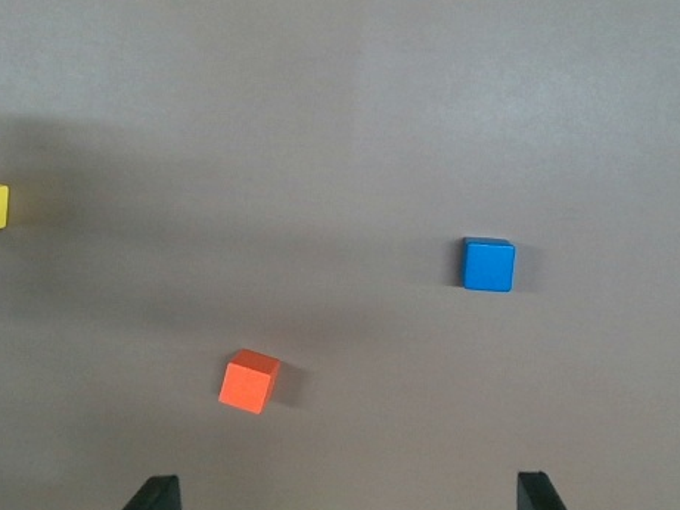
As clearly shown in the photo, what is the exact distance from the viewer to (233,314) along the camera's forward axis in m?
0.680

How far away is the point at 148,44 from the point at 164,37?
0.065 ft

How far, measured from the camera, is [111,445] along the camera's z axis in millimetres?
731

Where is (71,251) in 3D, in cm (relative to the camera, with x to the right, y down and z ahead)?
(-31.2, -0.4, 69.3)

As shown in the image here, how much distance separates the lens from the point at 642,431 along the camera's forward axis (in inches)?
25.00

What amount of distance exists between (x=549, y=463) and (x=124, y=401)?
20.61 inches

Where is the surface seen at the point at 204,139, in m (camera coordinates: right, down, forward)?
(-0.148, -0.127, 0.649)

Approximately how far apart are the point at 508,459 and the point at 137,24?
2.123 feet

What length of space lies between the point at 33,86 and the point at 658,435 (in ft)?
2.684

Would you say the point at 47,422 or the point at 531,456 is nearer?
the point at 531,456

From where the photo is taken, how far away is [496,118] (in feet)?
1.977

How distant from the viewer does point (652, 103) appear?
1.894 feet

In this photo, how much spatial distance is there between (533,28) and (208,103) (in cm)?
35.4

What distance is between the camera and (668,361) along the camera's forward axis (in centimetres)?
61.8

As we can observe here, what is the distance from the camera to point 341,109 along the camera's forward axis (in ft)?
2.046

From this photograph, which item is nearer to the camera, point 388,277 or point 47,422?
point 388,277

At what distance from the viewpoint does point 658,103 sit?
1.891 feet

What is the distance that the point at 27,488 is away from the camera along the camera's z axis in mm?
758

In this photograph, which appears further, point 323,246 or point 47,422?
point 47,422

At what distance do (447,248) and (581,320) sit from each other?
0.571 feet

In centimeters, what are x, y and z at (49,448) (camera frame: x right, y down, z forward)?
(-36.7, 24.7, 74.3)
